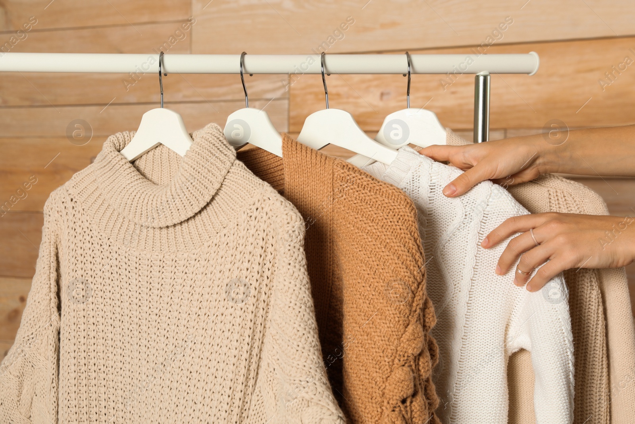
Question: Give me the range from the camera to the ribbed knit collar seen at (177, 188). Give it in inches.
Answer: Around 30.8 inches.

Question: Estimate the distance between the camera and the metal hanger hook seen at (323, 77). Give it in inches.
Answer: Around 35.1 inches.

Question: What is the distance between the camera and the metal support pole in inches?
Answer: Around 36.5 inches.

Question: What's the depth of the spot at pixel (203, 220) in this frame in inches?
Answer: Around 30.9 inches.

Question: I need the actual distance from the metal hanger hook seen at (323, 77) to the metal support pole seen at (482, 107), not the on-screen one. Give it in inches.
Answer: Around 8.9 inches.

Question: Camera distance of the spot at pixel (364, 219) in inches?
Answer: Around 29.2 inches.

